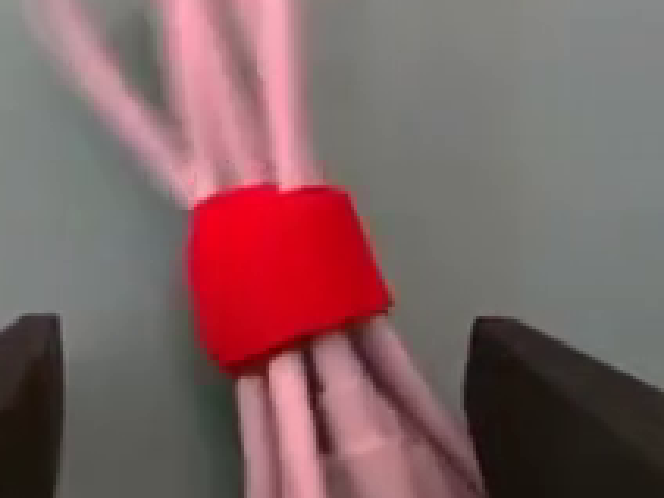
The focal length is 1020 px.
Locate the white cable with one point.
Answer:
[292,411]

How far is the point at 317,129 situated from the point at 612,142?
3.8 cm

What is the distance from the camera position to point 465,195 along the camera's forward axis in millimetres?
126

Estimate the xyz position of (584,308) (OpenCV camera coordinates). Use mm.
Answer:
(29, 7, 126)

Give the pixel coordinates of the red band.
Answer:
[286, 274]

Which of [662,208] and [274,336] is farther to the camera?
[662,208]

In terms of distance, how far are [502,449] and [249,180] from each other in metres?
0.036

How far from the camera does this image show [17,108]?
0.112 m

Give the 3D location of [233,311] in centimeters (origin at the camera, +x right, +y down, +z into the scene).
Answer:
(-1.0, 0.6, 10.0)

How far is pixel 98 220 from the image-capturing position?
11.2cm

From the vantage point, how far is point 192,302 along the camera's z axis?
0.113 meters

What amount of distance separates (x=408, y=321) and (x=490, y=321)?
0.043ft

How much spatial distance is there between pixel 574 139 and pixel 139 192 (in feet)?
0.183

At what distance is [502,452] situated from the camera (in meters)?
0.102

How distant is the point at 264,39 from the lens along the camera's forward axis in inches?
4.27

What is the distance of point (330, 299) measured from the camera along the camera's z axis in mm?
101

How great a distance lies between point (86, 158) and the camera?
11.3 cm
